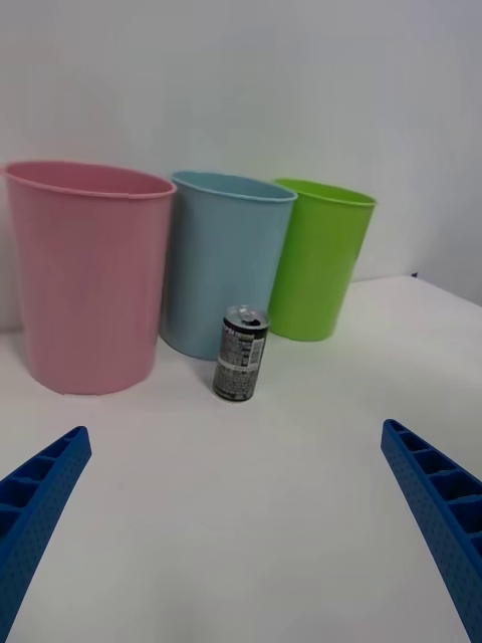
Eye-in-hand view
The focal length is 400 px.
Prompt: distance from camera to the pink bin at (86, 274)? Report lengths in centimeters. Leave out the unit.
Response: 37.0

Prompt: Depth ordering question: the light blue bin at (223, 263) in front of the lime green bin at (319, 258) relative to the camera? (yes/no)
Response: yes

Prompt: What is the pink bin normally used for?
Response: Holding trash

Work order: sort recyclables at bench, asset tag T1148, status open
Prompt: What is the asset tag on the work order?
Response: The asset tag is T1148.

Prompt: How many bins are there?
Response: There are three bins.

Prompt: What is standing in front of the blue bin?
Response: It is a small dark drink can.

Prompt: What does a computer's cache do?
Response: It keeps frequently used data close at hand so it can be accessed faster.

